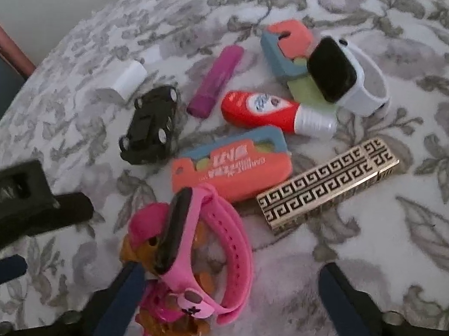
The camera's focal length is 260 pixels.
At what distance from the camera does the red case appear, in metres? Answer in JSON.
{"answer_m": 0.142}
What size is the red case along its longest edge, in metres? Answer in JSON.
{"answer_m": 0.068}
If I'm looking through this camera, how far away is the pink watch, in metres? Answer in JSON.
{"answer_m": 0.148}
